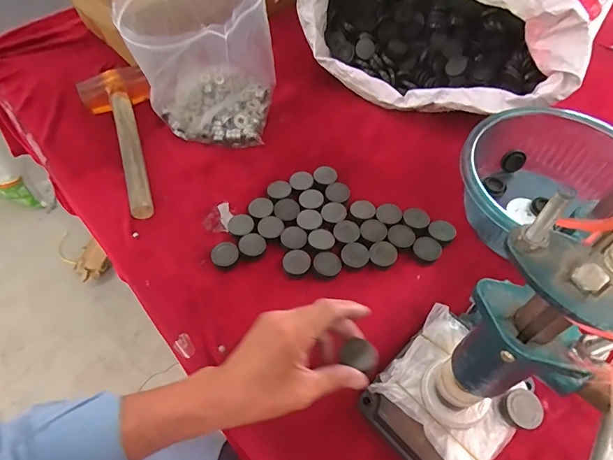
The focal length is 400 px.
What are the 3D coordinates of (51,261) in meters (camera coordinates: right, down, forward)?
(-0.869, 0.108, 1.346)

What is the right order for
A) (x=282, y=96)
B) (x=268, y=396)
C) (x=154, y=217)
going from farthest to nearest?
(x=282, y=96) → (x=154, y=217) → (x=268, y=396)

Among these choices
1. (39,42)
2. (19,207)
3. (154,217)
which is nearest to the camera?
(154,217)

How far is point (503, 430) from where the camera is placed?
0.35m

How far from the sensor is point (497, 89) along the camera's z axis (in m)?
0.57

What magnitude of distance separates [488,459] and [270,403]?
0.20 m

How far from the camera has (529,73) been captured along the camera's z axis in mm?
591

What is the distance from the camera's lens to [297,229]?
0.50 metres

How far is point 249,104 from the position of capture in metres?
0.61

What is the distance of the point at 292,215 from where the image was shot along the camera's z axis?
51.2cm

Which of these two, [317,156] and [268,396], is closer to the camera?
[268,396]

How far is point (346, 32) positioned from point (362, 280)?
1.430 feet

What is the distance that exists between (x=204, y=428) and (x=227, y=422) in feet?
0.07

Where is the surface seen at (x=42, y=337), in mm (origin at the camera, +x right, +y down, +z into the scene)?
(-806, 328, 1209)

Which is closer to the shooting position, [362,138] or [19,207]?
[362,138]

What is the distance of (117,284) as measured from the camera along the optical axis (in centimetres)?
130.0

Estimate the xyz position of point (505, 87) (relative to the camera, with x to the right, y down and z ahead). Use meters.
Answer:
(0.295, -0.212, 0.586)

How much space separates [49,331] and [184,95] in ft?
3.28

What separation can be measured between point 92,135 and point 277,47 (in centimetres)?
33.4

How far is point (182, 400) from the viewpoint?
33.3 centimetres

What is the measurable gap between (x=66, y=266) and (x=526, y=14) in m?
1.42

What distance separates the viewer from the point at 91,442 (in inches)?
13.88

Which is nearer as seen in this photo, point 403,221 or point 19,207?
point 403,221
